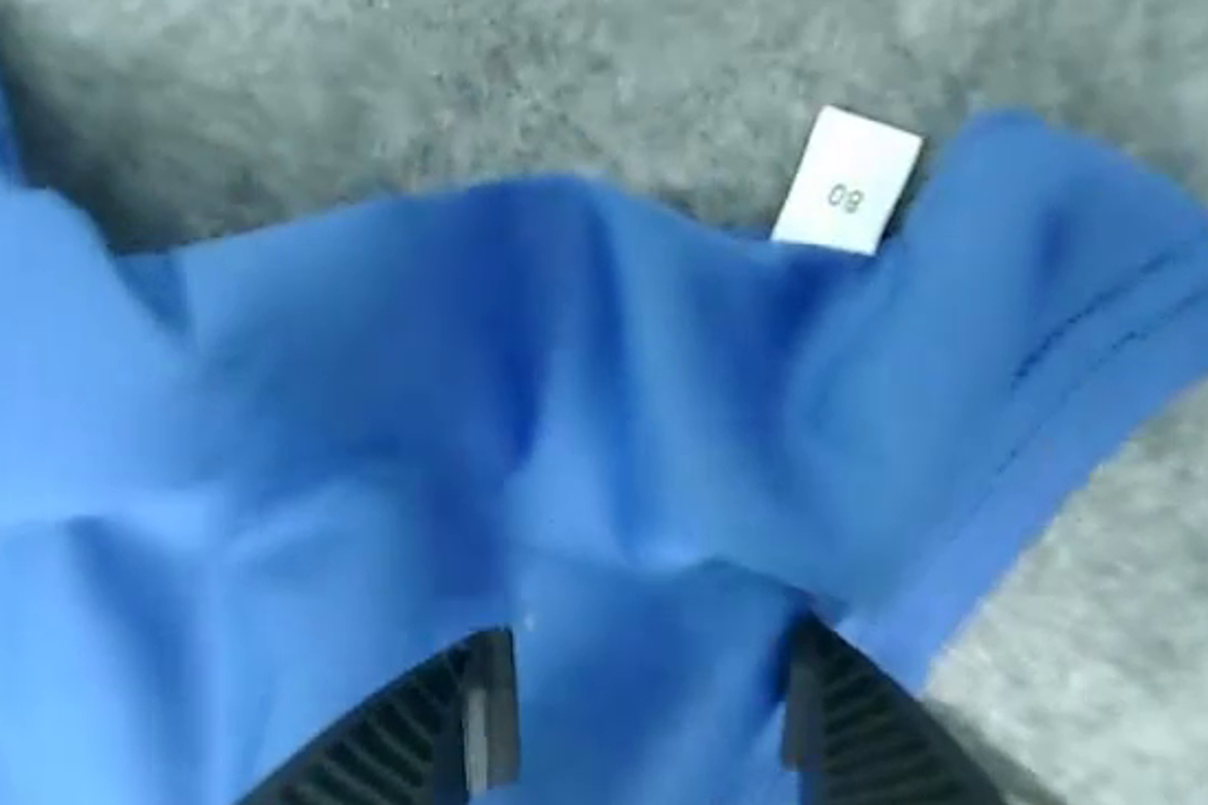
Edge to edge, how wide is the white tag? 14 millimeters
